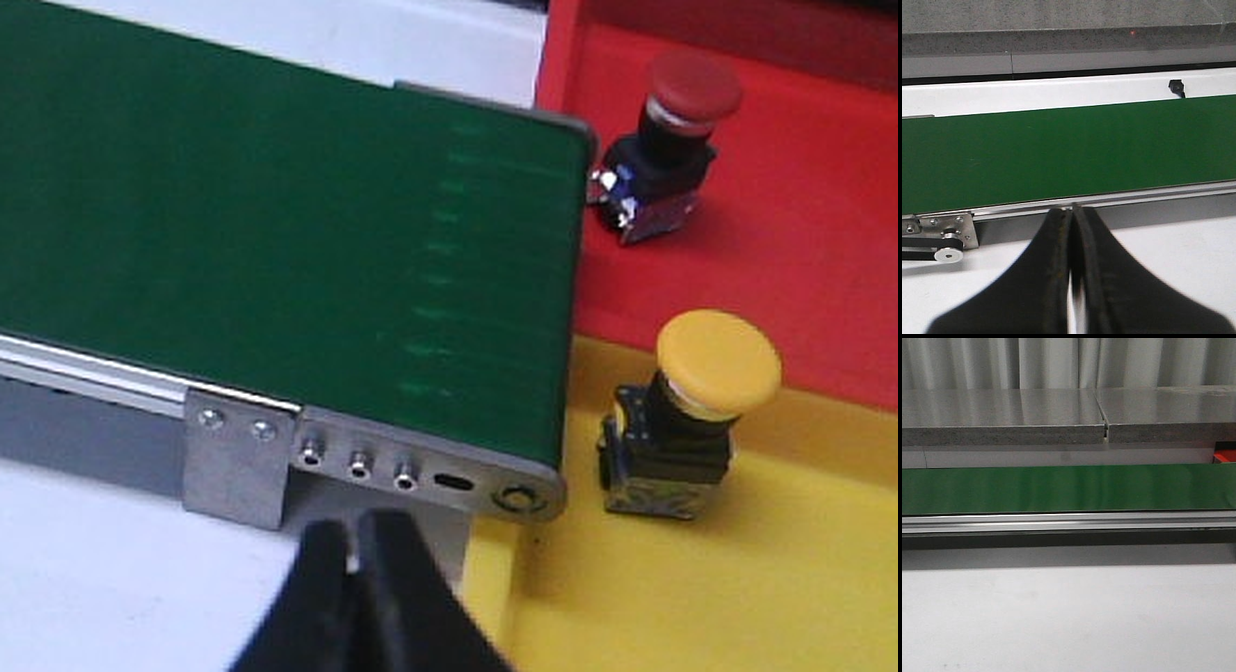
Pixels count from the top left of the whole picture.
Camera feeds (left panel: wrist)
What is the distance between the camera and the red button located at (674,130) in cm? Use a full sentence.

The depth of the red button located at (674,130) is 42.2cm.

Estimate the distance that separates the red tray located at (880,227) and the yellow button located at (702,400). In cm, please. Reply in plain English.

Straight-line distance, the red tray located at (880,227) to the yellow button located at (702,400): 22.4cm.

The red tray located at (880,227) farther than the yellow button located at (702,400) by in cm? Use a full sentence.

In this image, the red tray located at (880,227) is behind the yellow button located at (702,400) by roughly 17.7cm.

How far away from the viewer does the point at (115,536) sit in cm? Use a full sentence.

The picture puts the point at (115,536) at a depth of 34.1cm.

Depth estimate for the point at (308,199), please. In cm, please. Use a full sentence.

Along the camera's viewing axis, the point at (308,199) is 35.3cm out.

